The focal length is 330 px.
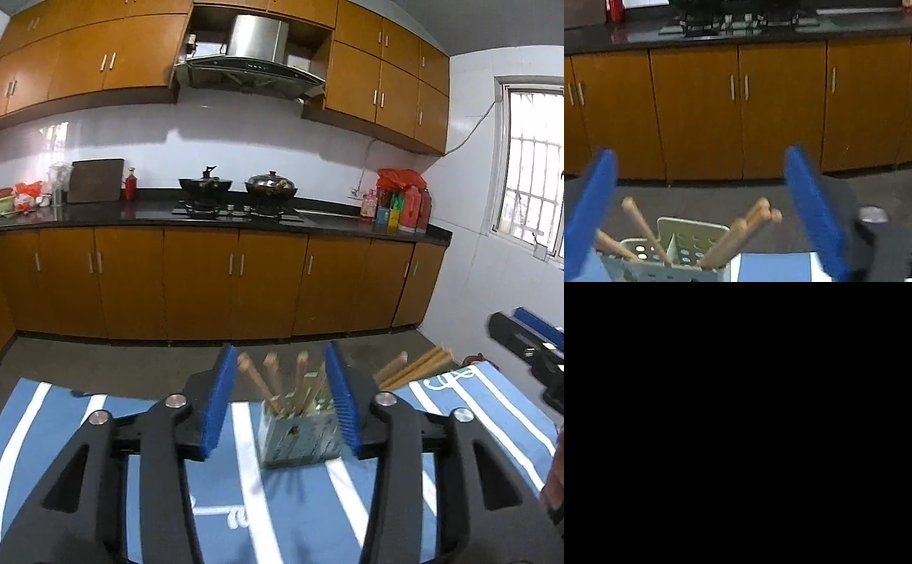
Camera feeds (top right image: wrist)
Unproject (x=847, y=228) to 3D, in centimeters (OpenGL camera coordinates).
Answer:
(3.5, -2.9, -10.0)

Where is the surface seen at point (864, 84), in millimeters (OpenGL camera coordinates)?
(572, 231, -1400)

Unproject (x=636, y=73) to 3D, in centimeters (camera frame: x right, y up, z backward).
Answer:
(-44.0, 28.6, -137.0)

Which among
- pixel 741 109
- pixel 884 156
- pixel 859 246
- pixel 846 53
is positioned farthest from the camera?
pixel 884 156

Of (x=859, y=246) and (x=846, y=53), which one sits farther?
(x=846, y=53)

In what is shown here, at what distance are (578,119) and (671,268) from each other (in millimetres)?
1400

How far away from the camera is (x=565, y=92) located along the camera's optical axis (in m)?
1.414

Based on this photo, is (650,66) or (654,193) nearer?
(650,66)

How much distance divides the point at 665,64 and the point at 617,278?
3.773 ft

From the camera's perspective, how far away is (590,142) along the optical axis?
5.071 feet

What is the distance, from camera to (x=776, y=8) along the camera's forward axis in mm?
1483

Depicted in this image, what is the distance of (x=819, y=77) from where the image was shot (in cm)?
138.2

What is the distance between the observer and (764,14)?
149.6 cm

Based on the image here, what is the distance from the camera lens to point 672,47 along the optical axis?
131.9cm

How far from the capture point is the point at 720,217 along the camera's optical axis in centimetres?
147.0

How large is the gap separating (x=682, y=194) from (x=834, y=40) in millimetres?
1016

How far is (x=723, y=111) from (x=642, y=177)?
0.557 metres

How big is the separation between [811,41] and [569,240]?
4.409ft

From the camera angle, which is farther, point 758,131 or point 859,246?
point 758,131

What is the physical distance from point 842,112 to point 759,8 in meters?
0.640

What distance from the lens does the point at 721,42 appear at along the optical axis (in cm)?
130.7

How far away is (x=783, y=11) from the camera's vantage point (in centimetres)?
149.3

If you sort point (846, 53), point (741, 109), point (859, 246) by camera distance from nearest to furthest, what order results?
point (859, 246)
point (846, 53)
point (741, 109)
